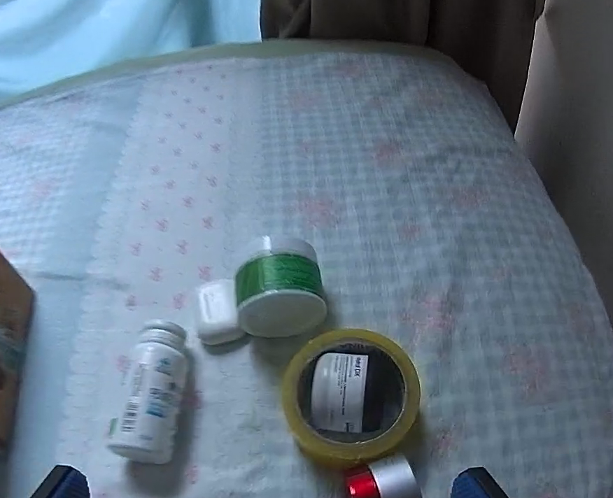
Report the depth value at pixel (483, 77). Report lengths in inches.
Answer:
28.1 inches.
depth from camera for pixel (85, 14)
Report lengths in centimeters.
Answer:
78.2 centimeters.
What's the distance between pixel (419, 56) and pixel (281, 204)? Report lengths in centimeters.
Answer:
41.6 centimeters.
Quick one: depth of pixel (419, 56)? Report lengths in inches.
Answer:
25.4 inches.
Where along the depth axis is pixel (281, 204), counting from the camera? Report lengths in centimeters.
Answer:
42.8 centimeters.
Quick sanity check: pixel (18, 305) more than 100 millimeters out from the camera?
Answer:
Yes.
